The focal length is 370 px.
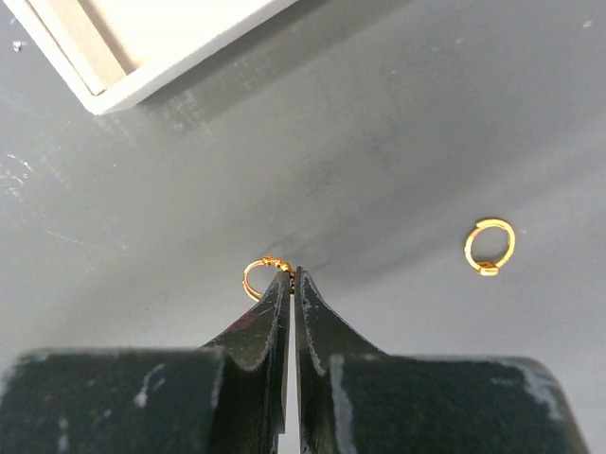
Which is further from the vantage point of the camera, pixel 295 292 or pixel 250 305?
pixel 250 305

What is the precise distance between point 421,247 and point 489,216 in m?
0.031

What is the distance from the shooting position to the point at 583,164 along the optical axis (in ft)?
0.481

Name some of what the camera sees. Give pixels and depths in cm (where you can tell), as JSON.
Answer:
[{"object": "dark table", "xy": [397, 141], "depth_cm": 14.3}, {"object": "slotted tray", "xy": [132, 65]}]

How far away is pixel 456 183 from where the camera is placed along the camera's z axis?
15.0 cm

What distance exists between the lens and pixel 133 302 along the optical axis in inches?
6.94

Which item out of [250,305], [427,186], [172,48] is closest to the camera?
[172,48]

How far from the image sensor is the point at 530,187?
151 millimetres

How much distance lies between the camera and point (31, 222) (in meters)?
0.159

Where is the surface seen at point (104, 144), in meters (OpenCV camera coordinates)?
(-0.078, -0.034, 0.144)

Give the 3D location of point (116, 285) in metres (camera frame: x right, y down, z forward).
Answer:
(-0.087, 0.026, 0.172)

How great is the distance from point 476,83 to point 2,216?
20.0 centimetres

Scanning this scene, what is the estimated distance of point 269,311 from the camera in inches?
3.94

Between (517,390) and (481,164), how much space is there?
13.2 centimetres

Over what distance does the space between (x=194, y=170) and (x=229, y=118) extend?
0.026 m

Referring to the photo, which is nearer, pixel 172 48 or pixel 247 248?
pixel 172 48

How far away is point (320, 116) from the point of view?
5.51 inches

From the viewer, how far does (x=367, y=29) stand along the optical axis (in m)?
0.127
